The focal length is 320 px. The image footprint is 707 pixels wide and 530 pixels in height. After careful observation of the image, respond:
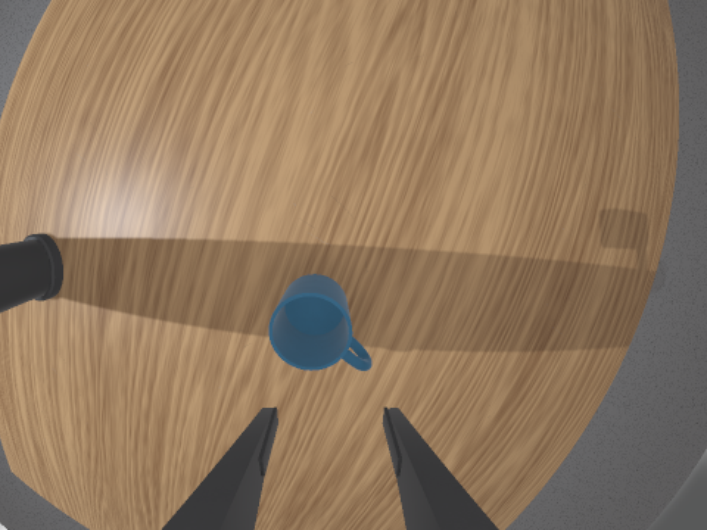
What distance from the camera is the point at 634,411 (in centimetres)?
119.3

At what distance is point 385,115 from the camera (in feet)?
0.974

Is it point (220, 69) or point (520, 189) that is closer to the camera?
point (220, 69)

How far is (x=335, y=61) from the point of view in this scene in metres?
0.284

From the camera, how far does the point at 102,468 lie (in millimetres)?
343

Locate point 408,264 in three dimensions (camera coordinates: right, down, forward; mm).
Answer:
(56, -1, 322)

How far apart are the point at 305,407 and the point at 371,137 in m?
0.298

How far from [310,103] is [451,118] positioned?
0.145 meters

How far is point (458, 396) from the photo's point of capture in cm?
35.2

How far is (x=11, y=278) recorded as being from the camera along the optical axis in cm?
20.2

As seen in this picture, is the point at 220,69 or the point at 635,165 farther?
the point at 635,165

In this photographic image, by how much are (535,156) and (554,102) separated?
0.273 feet

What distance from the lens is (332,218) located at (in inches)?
12.18

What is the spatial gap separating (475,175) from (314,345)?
0.772 feet

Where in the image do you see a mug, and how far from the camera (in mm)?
[315, 326], 321 mm

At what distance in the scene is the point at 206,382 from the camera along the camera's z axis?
32.7cm

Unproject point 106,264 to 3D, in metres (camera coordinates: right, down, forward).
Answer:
(-0.285, -0.001, 0.297)
